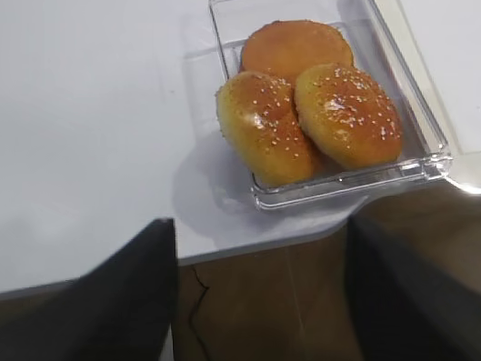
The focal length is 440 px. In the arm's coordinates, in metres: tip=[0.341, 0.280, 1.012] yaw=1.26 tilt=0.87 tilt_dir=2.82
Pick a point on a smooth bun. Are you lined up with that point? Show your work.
Smooth bun: at (295, 46)
Spot straight below the gripper: (254, 348)
Error right in the picture ~ 0.036 m
Error up in the picture ~ 0.225 m
Picture right, in the arm's axes = (cos(yaw), sin(yaw)) = (cos(1.26), sin(1.26)) = (0.306, 0.952)
Picture up, in the arm's axes = (-sin(yaw), cos(yaw)) = (-0.952, 0.306)
Move = error right * picture right + error up * picture up = 0.036 * (0.306, 0.952) + 0.225 * (-0.952, 0.306) = (-0.203, 0.103) m
New position = tip + move = (0.341, 0.280) + (-0.203, 0.103) = (0.138, 0.383) m
Length of the move = sqrt((-0.203)**2 + 0.103**2) = 0.228 m
Lined up (within 0.02 m)? 0.228 >= 0.02, so no
